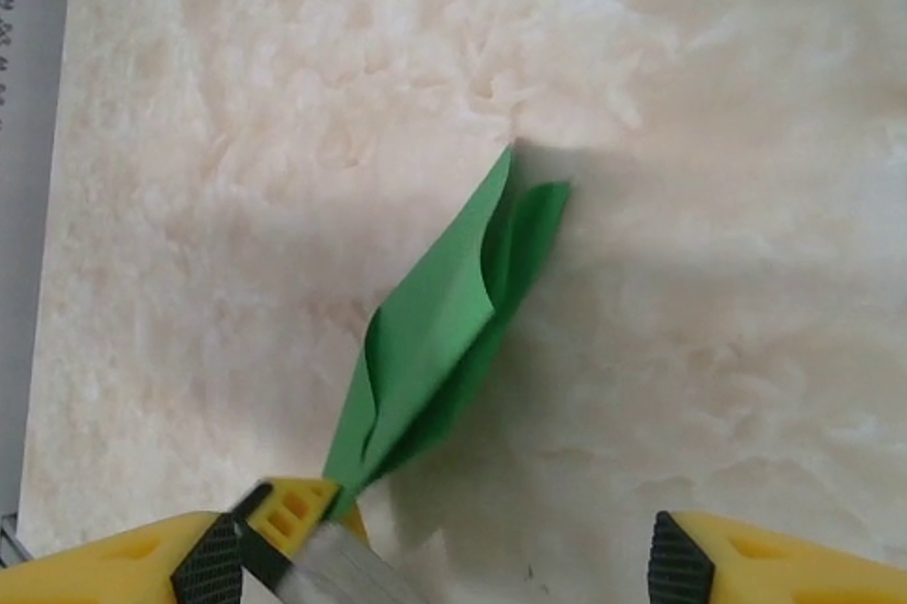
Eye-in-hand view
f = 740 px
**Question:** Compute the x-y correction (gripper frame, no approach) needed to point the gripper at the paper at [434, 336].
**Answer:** The gripper should go 0.002 meters to the left and 0.068 meters down.

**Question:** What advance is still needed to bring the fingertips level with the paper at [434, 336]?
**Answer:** 0.166 meters more.

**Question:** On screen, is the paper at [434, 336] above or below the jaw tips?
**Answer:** In the camera image, the paper at [434, 336] is above the jaw tips.

